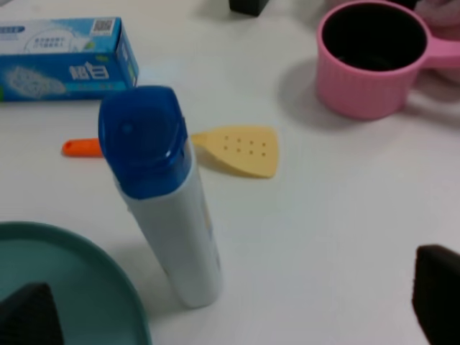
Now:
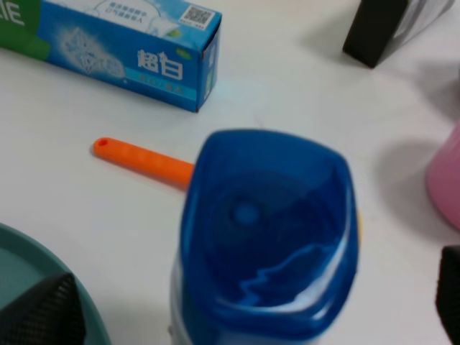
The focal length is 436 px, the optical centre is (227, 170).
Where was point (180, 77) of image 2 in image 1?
[107, 76]
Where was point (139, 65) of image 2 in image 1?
[74, 78]
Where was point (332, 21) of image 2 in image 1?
out of view
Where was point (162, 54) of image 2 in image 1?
[86, 63]
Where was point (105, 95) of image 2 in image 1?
[58, 110]
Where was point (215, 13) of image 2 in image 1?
[115, 18]
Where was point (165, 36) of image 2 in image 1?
[84, 49]
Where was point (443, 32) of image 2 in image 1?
out of view
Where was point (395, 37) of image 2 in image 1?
out of view
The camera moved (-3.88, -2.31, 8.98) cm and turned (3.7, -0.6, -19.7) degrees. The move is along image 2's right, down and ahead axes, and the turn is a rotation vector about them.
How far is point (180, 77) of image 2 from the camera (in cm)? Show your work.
Match in image 1: (107, 76)
Lens distortion: small
Corrected for the turn = (107, 76) rotated by (-3.7, 0.6, 19.7) degrees = (147, 71)
Disparity in x = 147 - 180 = -33 px
Pixels from centre = 147 - 227 = -80 px
Depth = (focal length * move right - pixels from centre * move ahead) / disparity = (436 * (-3.88) - (-80) * 8.98) / (-33) = (-1691.68 - (-718.4)) / (-33) = -973.28 / (-33) = 29.5 cm
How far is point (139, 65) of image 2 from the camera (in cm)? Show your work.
Match in image 1: (74, 78)
Lens distortion: small
Corrected for the turn = (74, 78) rotated by (-3.7, 0.6, 19.7) degrees = (116, 62)
Disparity in x = 116 - 139 = -23 px
Pixels from centre = 116 - 227 = -111 px
Depth = (focal length * move right - pixels from centre * move ahead) / disparity = (436 * (-3.88) - (-111) * 8.98) / (-23) = (-1691.68 - (-996.78)) / (-23) = -694.9 / (-23) = 30.2 cm
